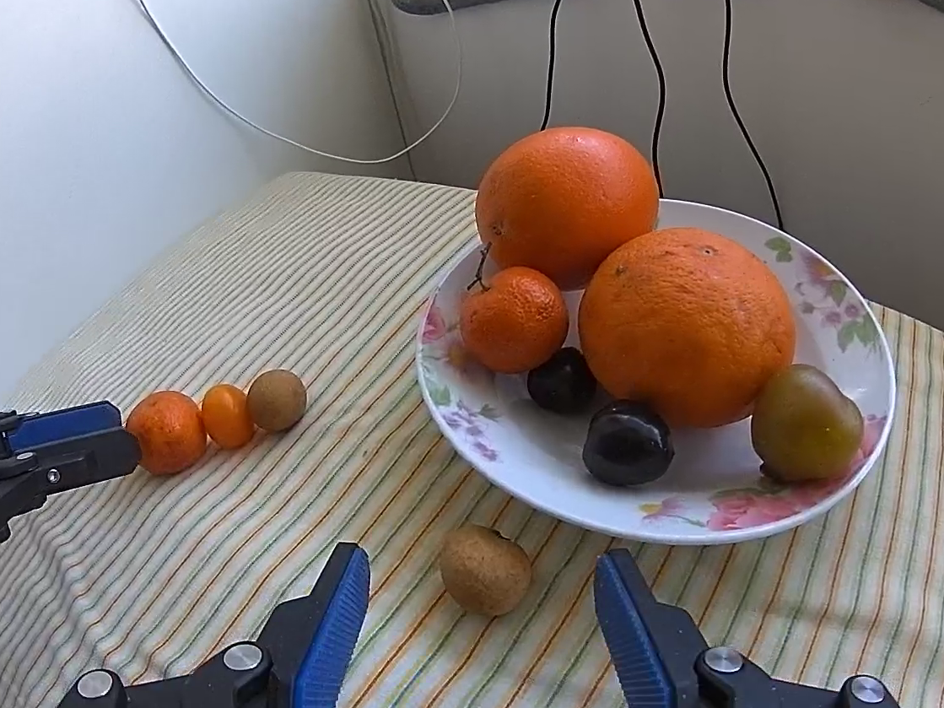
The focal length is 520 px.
Taking image rows numbered from the bottom, is the row of the stemmed mandarin located at <514, 320> minus the row of the lone brown fruit located at <484, 581> negative or positive?
Options: positive | negative
=> positive
If the stemmed mandarin located at <514, 320> slides right in the image, does the sideways gap between it and the greenish-brown fruit located at <807, 423> get smaller?
Options: yes | no
=> yes
If the stemmed mandarin located at <514, 320> slides left in the image, does the sideways gap between it and the greenish-brown fruit located at <807, 423> get smaller?
Options: yes | no
=> no
